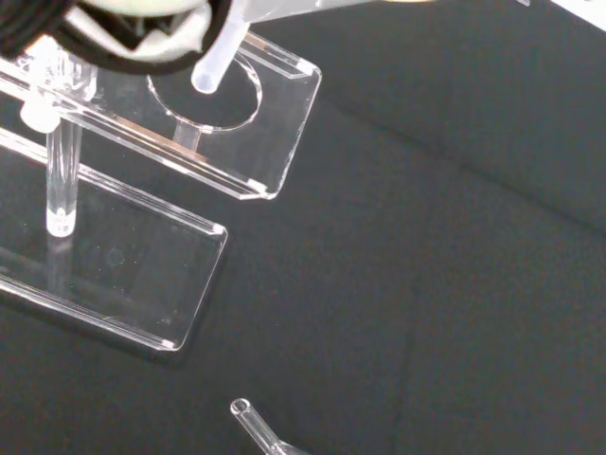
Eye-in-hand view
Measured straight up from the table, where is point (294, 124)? Its height is 7.4 in.
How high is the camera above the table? The camera is at 14.5 in.
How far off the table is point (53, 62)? It's 7.3 in up.
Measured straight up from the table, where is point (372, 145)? Its height is 0.0 in.
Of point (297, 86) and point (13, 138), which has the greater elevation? It's point (297, 86).
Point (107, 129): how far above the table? It's 7.1 in up.
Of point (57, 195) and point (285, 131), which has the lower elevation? Point (57, 195) is lower.
